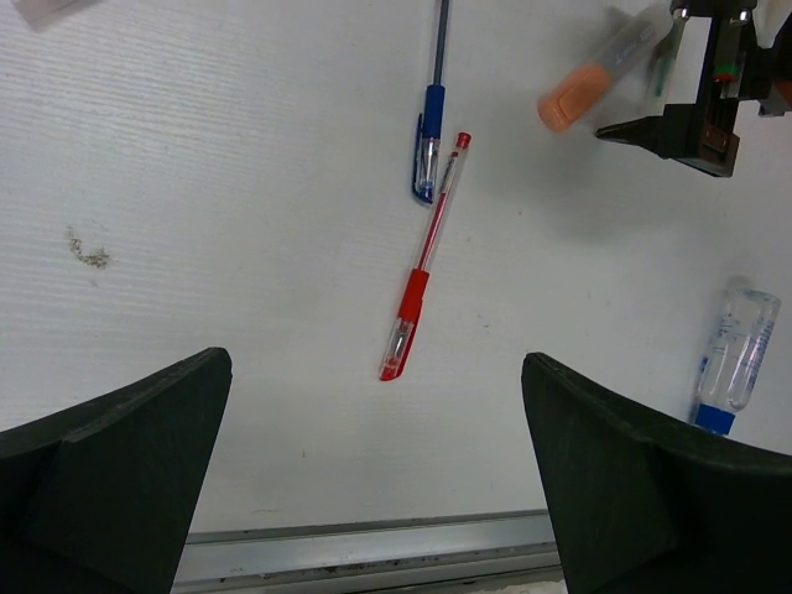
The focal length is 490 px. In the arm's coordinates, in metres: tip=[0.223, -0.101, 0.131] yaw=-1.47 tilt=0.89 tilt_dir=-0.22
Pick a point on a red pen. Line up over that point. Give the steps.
Red pen: at (405, 327)
Going straight down, the gripper lands at: (300, 325)
Offset right in the picture: about 0.059 m
Offset up in the picture: about -0.002 m
Picture right, in the arm's axes = (cos(yaw), sin(yaw)) = (cos(-1.47), sin(-1.47)) = (0.101, -0.995)
Picture up, in the arm's axes = (-sin(yaw), cos(yaw)) = (0.995, 0.101)
Move = offset right * picture right + offset up * picture up = 0.059 * (0.101, -0.995) + (-0.002) * (0.995, 0.101) = (0.004, -0.059) m
New position = tip + move = (0.223, -0.101) + (0.004, -0.059) = (0.227, -0.160) m
Length of the move = sqrt(0.004^2 + (-0.059)^2) = 0.059 m
Lined up to begin with (within 0.02 m)? 0.059 >= 0.02, so no
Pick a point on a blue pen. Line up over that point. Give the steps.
Blue pen: at (430, 120)
Going straight down, the gripper lands at: (300, 325)
Offset right in the picture: about 0.071 m
Offset up in the picture: about 0.113 m
Picture right, in the arm's axes = (cos(yaw), sin(yaw)) = (cos(-1.47), sin(-1.47)) = (0.101, -0.995)
Picture up, in the arm's axes = (-sin(yaw), cos(yaw)) = (0.995, 0.101)
Move = offset right * picture right + offset up * picture up = 0.071 * (0.101, -0.995) + 0.113 * (0.995, 0.101) = (0.120, -0.059) m
New position = tip + move = (0.223, -0.101) + (0.120, -0.059) = (0.343, -0.160) m
Length of the move = sqrt(0.120^2 + (-0.059)^2) = 0.134 m
Lined up to begin with (within 0.02 m)? 0.134 >= 0.02, so no
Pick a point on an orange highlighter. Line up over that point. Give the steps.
Orange highlighter: at (589, 83)
Going straight down, the gripper lands at: (300, 325)
Offset right in the picture: about 0.177 m
Offset up in the picture: about 0.148 m
Picture right, in the arm's axes = (cos(yaw), sin(yaw)) = (cos(-1.47), sin(-1.47)) = (0.101, -0.995)
Picture up, in the arm's axes = (-sin(yaw), cos(yaw)) = (0.995, 0.101)
Move = offset right * picture right + offset up * picture up = 0.177 * (0.101, -0.995) + 0.148 * (0.995, 0.101) = (0.165, -0.161) m
New position = tip + move = (0.223, -0.101) + (0.165, -0.161) = (0.388, -0.262) m
Length of the move = sqrt(0.165^2 + (-0.161)^2) = 0.231 m
Lined up to begin with (within 0.02 m)? 0.231 >= 0.02, so no
